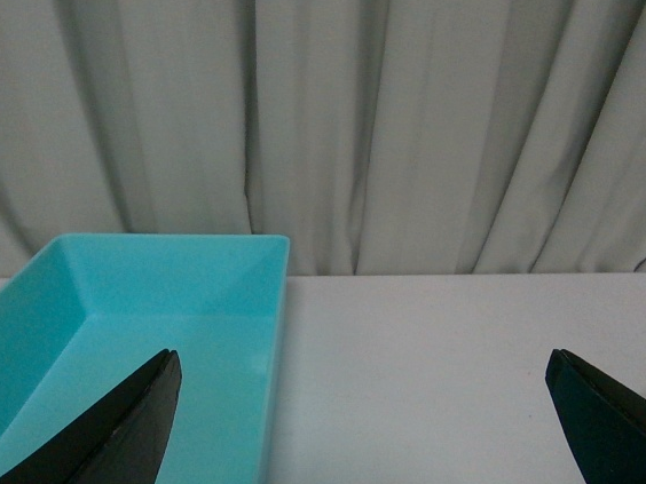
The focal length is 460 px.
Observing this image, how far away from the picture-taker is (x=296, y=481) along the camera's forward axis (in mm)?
347

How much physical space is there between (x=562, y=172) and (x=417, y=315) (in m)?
0.23

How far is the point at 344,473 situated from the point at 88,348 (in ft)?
0.95

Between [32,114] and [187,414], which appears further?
[32,114]

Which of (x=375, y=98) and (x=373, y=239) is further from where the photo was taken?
(x=373, y=239)

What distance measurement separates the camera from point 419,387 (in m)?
0.43

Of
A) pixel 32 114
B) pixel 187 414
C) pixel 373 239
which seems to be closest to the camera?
pixel 187 414

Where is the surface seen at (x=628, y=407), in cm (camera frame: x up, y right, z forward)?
(-2.9, 5.3, 7.9)

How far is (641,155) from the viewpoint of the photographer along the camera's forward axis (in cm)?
49.4

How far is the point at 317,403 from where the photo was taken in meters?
0.41

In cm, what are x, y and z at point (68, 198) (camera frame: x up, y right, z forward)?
(4.8, -28.3, 50.2)

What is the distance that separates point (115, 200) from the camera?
51.1cm

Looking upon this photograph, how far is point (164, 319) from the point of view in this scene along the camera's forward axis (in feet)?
1.64

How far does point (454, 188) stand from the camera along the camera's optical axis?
51.6 centimetres

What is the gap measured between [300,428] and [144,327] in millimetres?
213

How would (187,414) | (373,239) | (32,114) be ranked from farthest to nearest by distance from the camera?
(373,239), (32,114), (187,414)

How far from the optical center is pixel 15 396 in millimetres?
389

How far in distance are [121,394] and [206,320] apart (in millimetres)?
432

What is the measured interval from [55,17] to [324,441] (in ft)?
1.44

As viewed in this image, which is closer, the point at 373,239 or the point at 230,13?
the point at 230,13

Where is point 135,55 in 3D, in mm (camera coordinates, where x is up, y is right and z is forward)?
(175, -176, 430)

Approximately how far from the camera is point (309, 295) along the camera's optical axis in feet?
1.81

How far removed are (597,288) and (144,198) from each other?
563 mm
